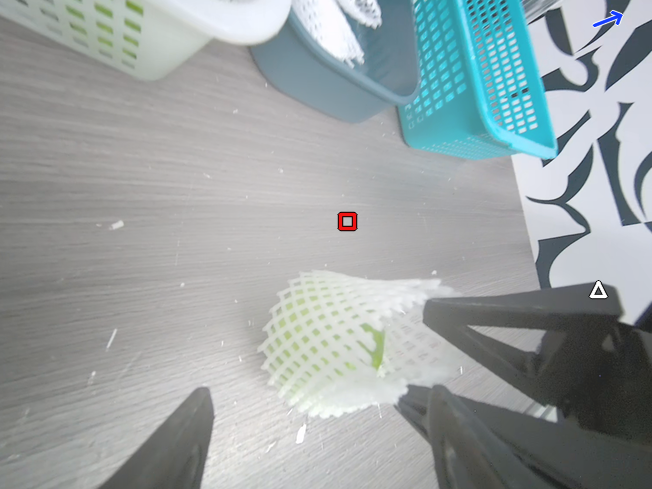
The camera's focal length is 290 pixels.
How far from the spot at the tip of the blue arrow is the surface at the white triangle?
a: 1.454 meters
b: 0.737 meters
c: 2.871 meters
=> b
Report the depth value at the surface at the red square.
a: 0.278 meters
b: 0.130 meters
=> a
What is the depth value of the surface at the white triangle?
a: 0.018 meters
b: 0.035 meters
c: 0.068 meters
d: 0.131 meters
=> d
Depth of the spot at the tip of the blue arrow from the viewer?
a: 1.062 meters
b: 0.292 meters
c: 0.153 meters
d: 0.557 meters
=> d
